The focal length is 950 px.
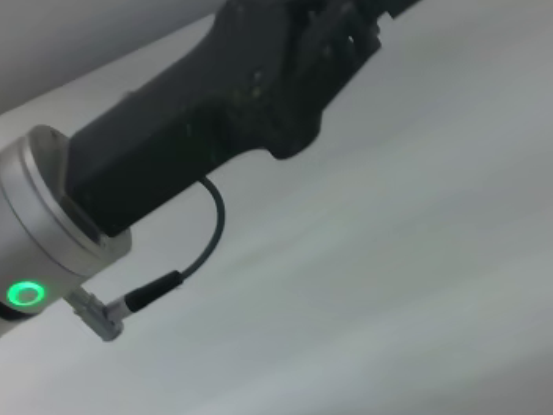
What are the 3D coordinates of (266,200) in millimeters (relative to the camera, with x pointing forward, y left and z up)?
(515, 6, 4)

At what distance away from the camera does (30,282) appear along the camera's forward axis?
336 mm

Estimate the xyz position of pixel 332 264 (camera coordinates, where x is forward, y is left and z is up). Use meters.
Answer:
(0.467, -0.028, -0.028)

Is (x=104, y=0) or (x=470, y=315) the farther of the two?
(x=104, y=0)

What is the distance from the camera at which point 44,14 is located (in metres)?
0.652

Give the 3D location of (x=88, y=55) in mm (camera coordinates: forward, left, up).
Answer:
(679, 132, 106)

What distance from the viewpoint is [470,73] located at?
52.0 cm

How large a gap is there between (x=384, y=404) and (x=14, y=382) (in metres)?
0.205

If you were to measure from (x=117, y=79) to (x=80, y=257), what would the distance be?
1.067 feet

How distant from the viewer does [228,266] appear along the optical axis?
19.42 inches

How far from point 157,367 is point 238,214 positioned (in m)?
0.097

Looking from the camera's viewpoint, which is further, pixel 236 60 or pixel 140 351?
pixel 140 351

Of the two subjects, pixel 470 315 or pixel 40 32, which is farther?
pixel 40 32

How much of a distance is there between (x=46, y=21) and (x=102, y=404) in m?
0.302

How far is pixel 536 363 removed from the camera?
38.8cm

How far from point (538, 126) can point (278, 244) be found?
0.142 meters

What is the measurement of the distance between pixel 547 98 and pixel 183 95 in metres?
0.237

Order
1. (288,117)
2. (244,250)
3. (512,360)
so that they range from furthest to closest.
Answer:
(244,250) → (512,360) → (288,117)

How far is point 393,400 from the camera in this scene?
403 mm

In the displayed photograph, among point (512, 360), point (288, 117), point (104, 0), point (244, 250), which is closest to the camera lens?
point (288, 117)

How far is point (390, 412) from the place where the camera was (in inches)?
15.71

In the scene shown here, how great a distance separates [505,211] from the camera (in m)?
0.449

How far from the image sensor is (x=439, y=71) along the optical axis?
53.1 cm
